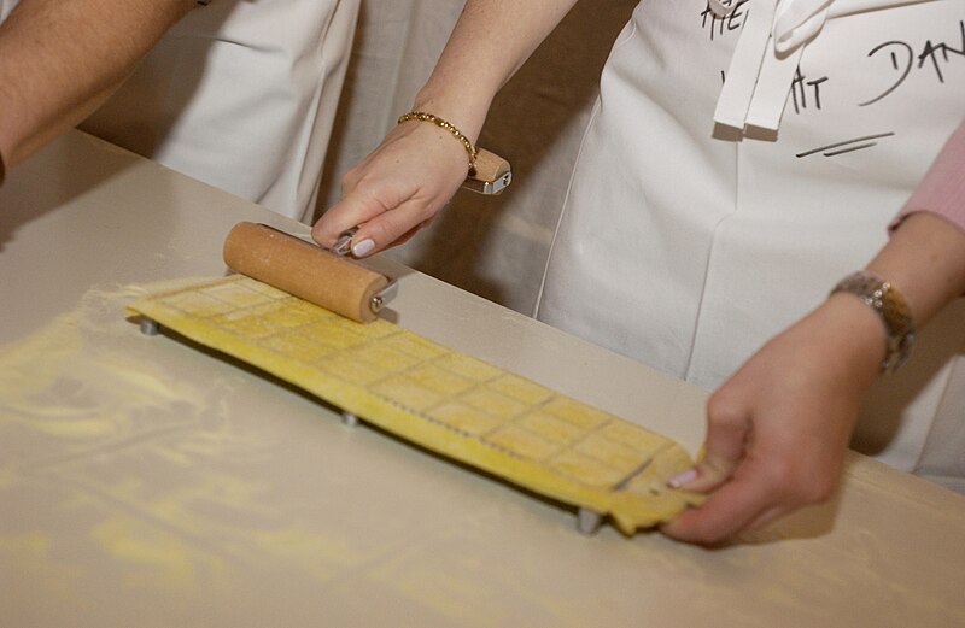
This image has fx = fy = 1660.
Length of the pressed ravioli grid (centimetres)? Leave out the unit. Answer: 32.3
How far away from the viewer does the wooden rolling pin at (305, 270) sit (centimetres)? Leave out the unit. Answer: 98.9
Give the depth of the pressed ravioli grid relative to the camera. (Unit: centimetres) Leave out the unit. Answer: 90.9
